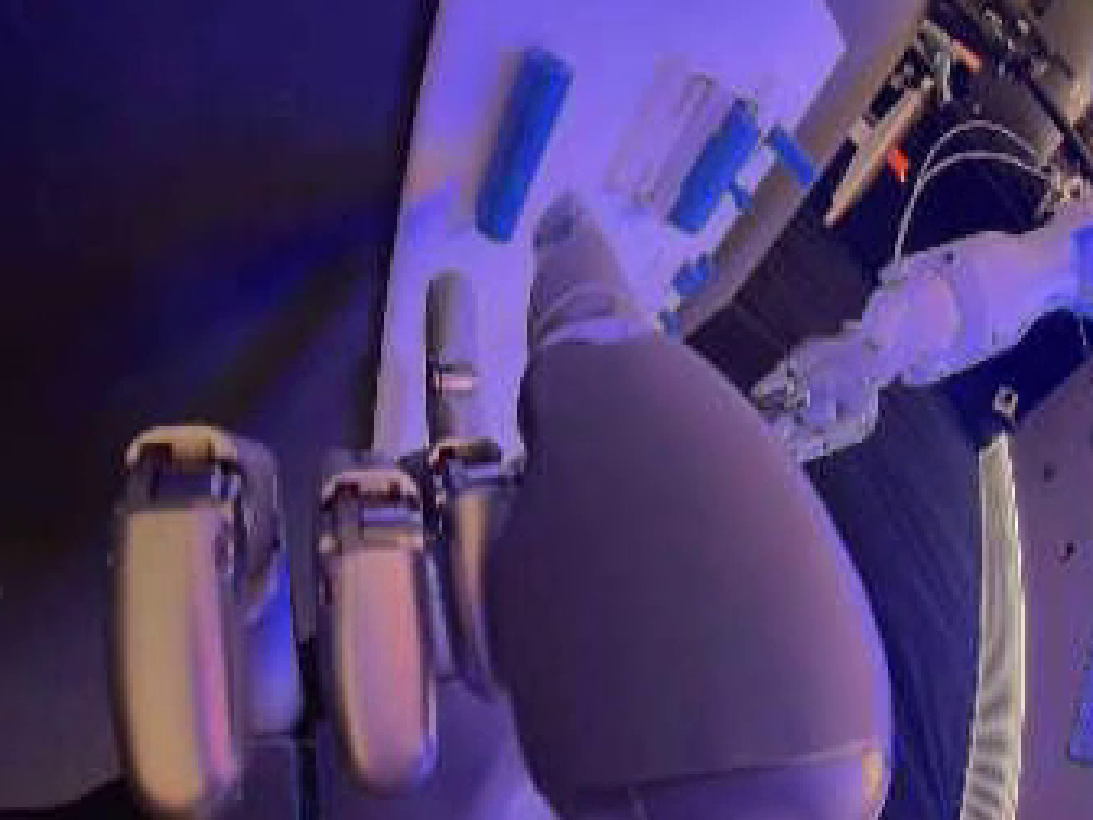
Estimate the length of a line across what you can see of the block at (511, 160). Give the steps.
True size ~ 4.9 cm
Edge pixels: (485, 232), (552, 53)
Size in the image = sqrt((552 - 485)**2 + (232 - 53)**2) = 191 px
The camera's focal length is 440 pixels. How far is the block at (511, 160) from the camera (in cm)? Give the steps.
Distance = focal length * true size / size in the image = 440 * 4.9 / 191 = 11.3 cm
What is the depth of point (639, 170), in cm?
18.7
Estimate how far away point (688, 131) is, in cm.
17.9
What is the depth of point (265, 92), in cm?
7.2
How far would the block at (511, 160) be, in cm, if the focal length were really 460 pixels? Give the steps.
Distance = focal length * true size / size in the image = 460 * 4.9 / 191 = 11.8 cm
